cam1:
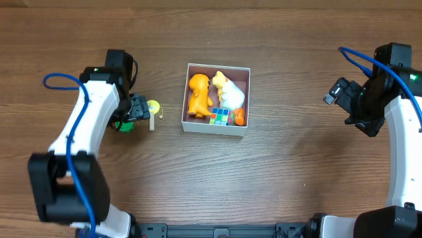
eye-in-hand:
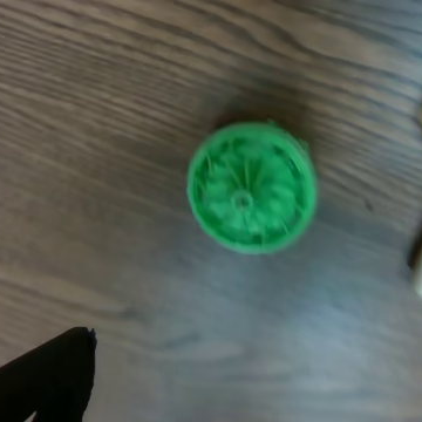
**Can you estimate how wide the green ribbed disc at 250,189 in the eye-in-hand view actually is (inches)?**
2.0

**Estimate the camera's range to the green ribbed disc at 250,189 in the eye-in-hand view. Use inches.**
5.7

